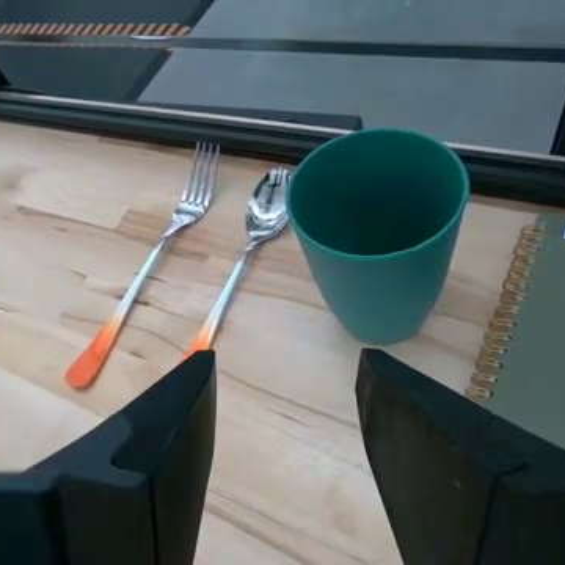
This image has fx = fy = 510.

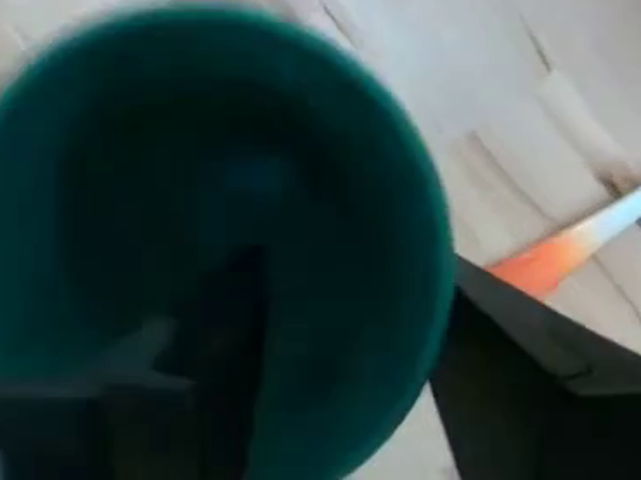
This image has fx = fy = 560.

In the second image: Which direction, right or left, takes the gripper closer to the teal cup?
left
